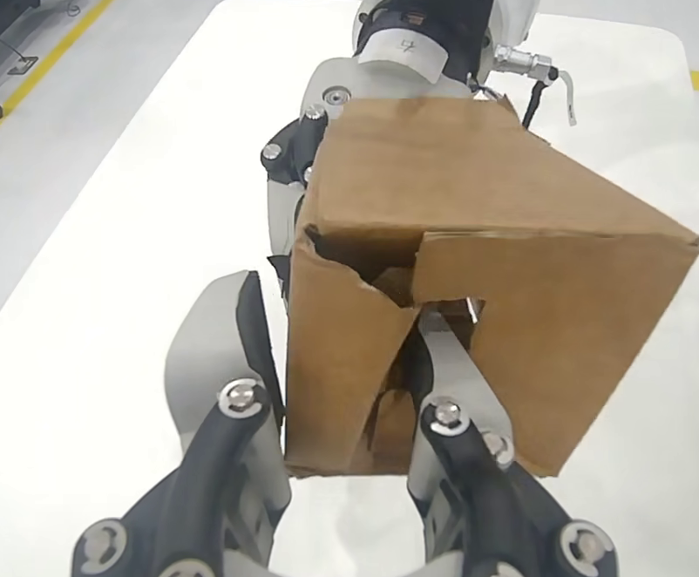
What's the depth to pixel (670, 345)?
approximately 0.301 m

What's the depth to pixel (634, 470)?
approximately 0.262 m

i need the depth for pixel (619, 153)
approximately 0.392 m

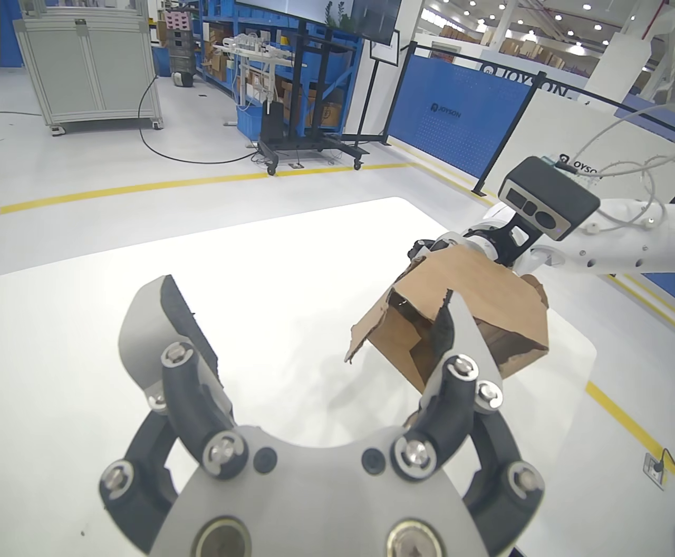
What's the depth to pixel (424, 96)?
approximately 2.922 m

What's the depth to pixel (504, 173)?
approximately 2.586 m

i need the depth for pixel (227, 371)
approximately 0.301 m

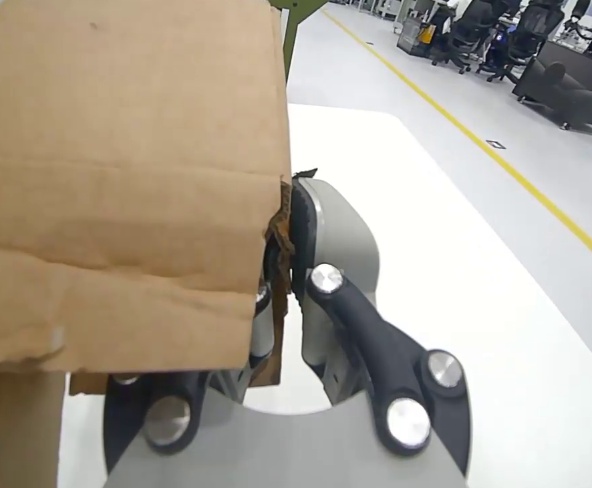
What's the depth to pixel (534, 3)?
approximately 3.234 m

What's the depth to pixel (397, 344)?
approximately 0.077 m

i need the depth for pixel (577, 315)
approximately 1.259 m

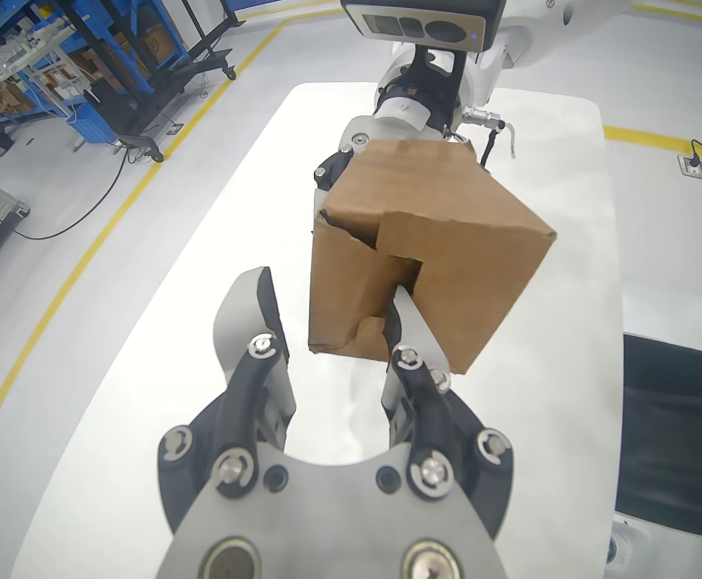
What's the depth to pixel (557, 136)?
approximately 0.386 m

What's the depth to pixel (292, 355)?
approximately 0.323 m

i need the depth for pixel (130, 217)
approximately 1.563 m

